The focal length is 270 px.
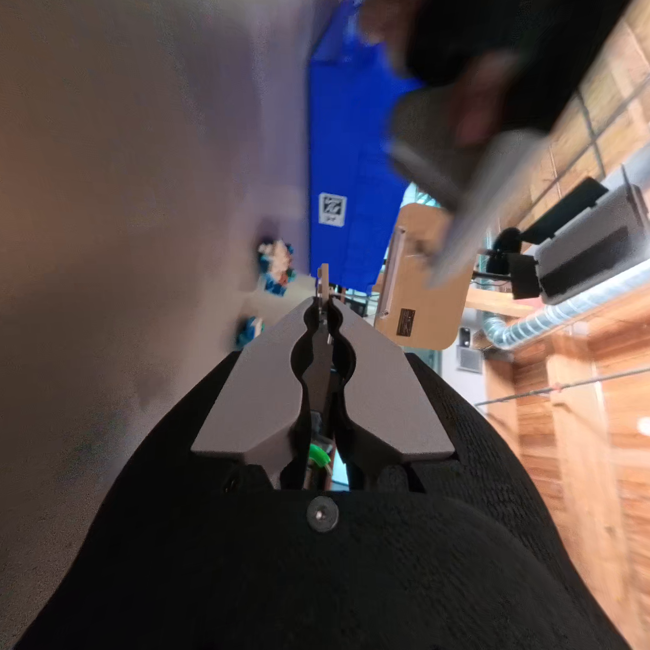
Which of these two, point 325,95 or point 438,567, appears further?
point 325,95

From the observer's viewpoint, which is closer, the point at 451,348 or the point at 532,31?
the point at 532,31

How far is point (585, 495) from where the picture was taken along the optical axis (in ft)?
7.97

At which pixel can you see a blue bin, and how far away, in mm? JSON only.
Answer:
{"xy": [348, 158], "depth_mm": 265}

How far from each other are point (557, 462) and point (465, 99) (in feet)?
14.01

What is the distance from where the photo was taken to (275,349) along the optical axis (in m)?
0.10

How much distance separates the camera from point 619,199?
644 mm

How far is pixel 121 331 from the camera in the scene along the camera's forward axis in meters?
0.08

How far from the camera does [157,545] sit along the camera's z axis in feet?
0.15

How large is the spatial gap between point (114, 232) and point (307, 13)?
0.24 meters

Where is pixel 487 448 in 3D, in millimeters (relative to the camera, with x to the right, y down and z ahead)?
(39, 29, 65)

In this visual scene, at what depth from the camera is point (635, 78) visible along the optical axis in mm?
2739

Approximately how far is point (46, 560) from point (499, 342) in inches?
148.42

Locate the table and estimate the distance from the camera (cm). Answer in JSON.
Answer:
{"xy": [169, 257], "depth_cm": 9.1}

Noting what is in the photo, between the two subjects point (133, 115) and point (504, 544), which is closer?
point (504, 544)

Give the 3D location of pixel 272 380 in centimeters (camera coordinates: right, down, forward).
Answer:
(-1.6, 1.7, 8.5)

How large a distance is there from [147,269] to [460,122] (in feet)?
0.40

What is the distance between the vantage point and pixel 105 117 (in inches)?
2.42

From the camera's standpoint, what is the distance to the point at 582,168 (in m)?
3.45
